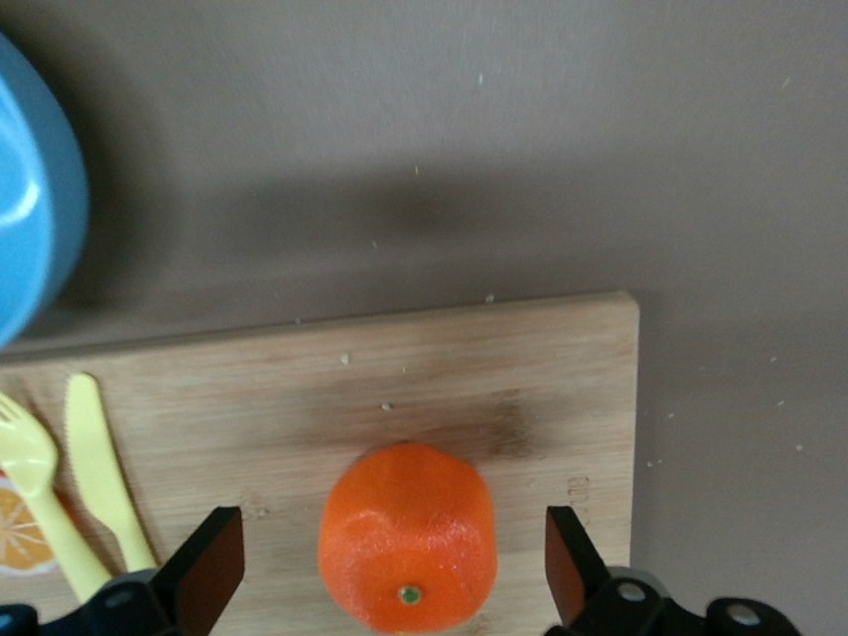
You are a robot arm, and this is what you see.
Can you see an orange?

yes

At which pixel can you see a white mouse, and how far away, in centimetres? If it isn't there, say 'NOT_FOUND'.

NOT_FOUND

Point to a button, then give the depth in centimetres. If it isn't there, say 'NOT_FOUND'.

NOT_FOUND

